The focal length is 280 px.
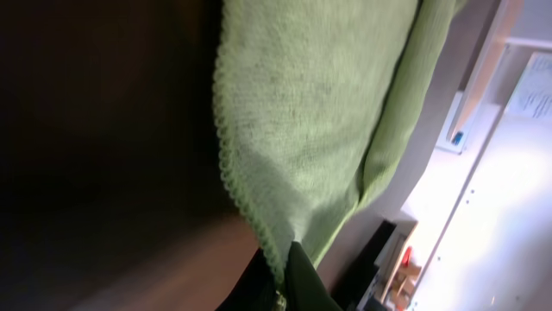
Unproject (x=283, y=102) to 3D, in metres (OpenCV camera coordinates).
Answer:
(0.002, -0.018, 0.097)

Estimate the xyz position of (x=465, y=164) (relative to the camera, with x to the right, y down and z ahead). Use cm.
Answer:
(208.8, 9.7, 309.4)

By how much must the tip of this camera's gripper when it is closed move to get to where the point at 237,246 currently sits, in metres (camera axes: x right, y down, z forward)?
(-0.016, 0.005, 0.026)

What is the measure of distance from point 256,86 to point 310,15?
0.100 feet

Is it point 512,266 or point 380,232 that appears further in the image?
point 512,266

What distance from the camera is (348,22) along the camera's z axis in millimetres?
115

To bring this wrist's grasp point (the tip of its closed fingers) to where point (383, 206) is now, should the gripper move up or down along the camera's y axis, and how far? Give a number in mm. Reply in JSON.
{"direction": "down", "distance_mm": 38}

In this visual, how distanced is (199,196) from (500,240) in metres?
3.981

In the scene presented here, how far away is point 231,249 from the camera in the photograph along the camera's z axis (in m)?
0.118

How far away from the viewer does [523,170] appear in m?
2.852

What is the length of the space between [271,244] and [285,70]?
0.181 ft

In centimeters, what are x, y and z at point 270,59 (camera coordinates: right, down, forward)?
(-0.2, -2.9, 8.5)

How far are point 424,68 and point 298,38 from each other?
14.3 cm

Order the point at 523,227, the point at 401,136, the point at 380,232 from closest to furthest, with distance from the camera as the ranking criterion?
the point at 401,136
the point at 380,232
the point at 523,227

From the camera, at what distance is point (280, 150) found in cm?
10.5

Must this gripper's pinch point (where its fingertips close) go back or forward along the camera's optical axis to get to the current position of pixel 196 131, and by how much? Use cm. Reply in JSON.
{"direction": "back", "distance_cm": 1.7}

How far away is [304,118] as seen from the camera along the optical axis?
112 millimetres

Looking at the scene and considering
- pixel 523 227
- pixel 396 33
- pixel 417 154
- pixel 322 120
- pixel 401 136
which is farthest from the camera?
pixel 523 227

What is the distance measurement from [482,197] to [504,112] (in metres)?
0.933

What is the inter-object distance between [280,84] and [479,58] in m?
1.007

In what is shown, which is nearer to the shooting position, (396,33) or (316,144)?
(316,144)

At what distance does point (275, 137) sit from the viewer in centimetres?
10.0

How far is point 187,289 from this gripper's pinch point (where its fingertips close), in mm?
37

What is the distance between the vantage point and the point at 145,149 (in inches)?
2.64

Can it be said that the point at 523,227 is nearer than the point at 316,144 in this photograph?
No

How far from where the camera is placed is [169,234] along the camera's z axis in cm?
8.4

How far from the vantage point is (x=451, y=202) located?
3.232m
